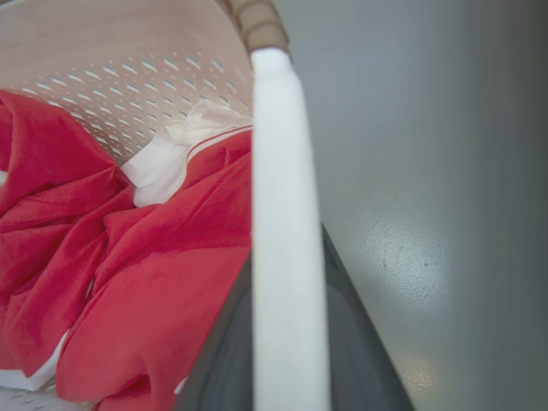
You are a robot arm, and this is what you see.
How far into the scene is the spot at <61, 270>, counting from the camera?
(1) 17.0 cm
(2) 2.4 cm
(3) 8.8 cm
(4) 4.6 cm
(1) 17.0 cm
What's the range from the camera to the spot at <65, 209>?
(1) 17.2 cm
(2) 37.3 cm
(1) 17.2 cm
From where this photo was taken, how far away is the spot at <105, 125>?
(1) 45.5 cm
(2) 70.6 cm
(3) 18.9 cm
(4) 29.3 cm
(3) 18.9 cm
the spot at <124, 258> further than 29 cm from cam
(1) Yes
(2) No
(2) No
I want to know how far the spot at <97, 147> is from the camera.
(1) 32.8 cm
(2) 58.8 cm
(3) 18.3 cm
(3) 18.3 cm
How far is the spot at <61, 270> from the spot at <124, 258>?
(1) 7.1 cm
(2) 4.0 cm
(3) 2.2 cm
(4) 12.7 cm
(2) 4.0 cm
